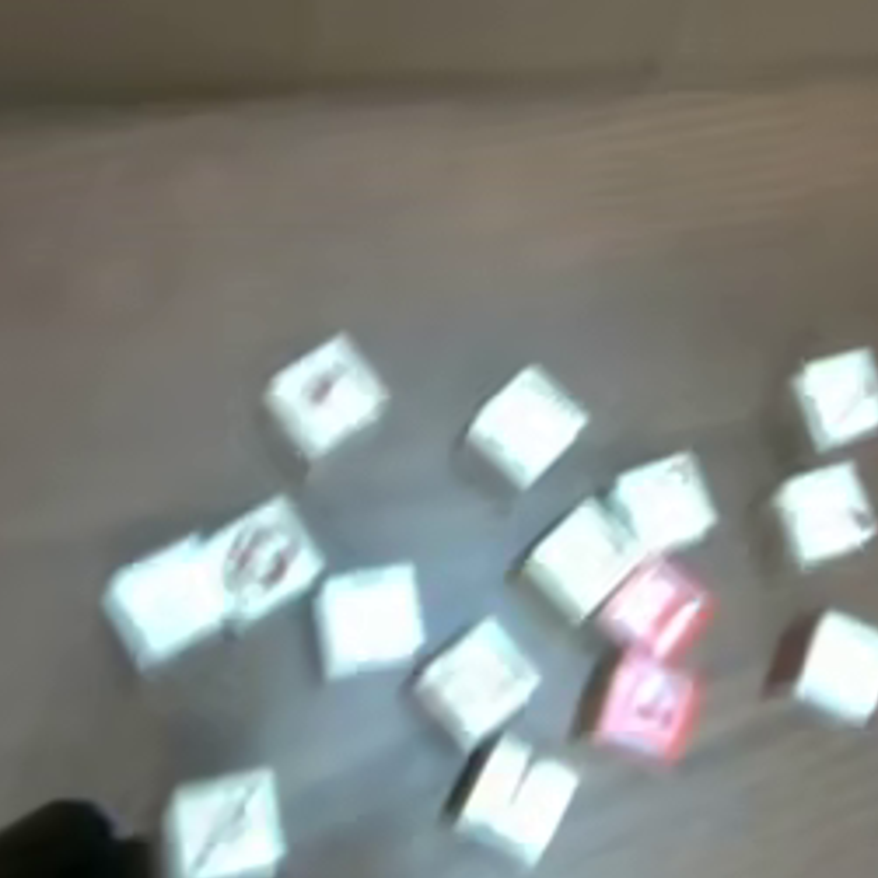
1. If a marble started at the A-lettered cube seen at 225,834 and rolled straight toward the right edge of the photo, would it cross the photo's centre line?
yes
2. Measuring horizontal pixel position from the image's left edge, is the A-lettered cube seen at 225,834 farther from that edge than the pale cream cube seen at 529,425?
no
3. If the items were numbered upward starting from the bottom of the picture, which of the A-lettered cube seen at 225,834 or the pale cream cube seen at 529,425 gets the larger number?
the pale cream cube
